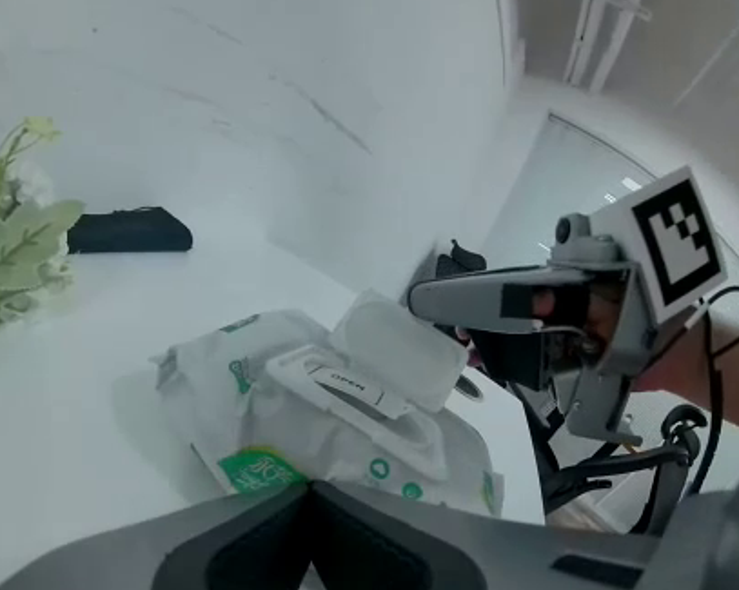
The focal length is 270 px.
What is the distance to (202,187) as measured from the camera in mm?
397

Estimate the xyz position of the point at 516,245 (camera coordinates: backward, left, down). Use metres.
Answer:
(-1.950, -1.054, -0.370)

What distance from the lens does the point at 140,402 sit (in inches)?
4.17

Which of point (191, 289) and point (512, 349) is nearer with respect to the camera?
point (512, 349)

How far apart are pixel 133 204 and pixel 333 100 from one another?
1.491 ft

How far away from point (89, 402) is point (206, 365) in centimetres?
6.8

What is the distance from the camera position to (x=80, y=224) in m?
0.212

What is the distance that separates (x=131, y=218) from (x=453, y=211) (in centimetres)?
191.0

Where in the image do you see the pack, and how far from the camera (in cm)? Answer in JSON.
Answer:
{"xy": [262, 471], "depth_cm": 9.8}

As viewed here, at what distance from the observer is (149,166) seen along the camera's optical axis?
11.90 inches

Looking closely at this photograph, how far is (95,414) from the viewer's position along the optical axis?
8.2 cm

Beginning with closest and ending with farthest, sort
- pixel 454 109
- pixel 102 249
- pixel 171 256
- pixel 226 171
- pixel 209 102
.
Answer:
pixel 102 249, pixel 171 256, pixel 209 102, pixel 226 171, pixel 454 109

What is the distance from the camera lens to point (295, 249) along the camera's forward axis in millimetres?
701

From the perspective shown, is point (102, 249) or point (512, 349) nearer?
point (512, 349)

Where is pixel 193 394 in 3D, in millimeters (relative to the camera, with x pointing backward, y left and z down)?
(-104, 81, 45)

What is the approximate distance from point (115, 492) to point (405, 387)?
0.156m

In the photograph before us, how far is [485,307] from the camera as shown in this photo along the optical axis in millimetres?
148

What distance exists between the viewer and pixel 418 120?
0.899 m
